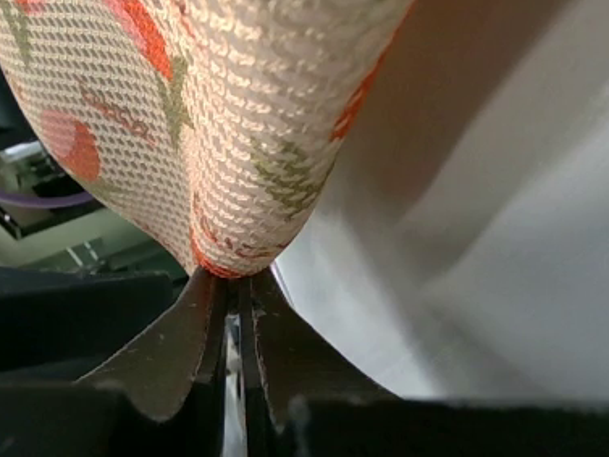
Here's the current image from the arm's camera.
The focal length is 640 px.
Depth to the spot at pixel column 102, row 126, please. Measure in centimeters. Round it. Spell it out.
fourteen centimetres
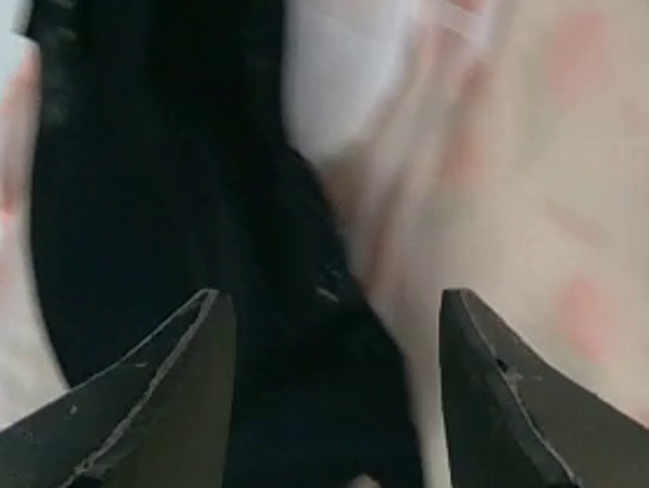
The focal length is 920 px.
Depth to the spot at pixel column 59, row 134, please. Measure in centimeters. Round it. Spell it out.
thirty-three centimetres
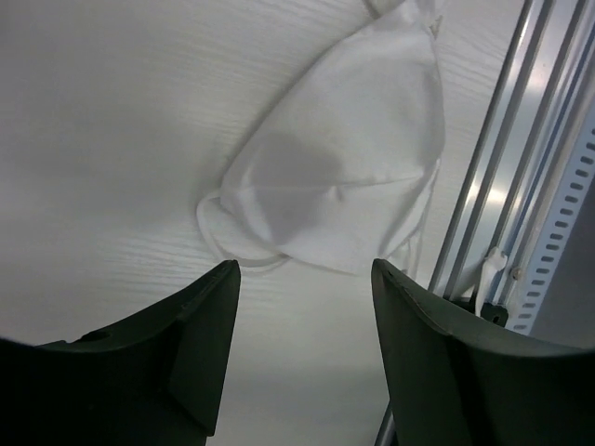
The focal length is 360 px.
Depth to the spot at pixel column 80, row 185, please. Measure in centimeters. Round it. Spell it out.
seventeen centimetres
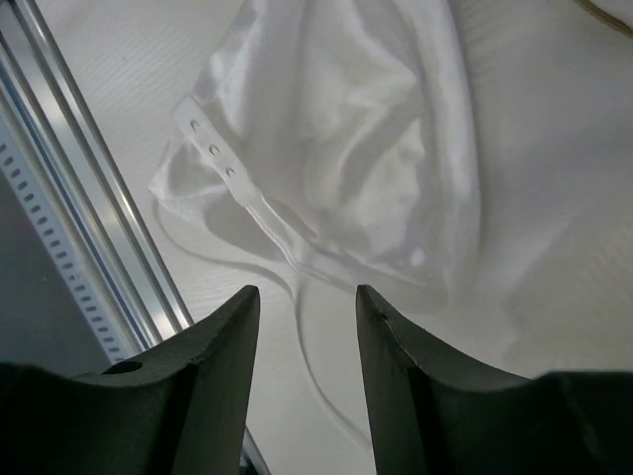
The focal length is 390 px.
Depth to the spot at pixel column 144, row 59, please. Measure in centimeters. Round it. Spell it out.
twenty-three centimetres
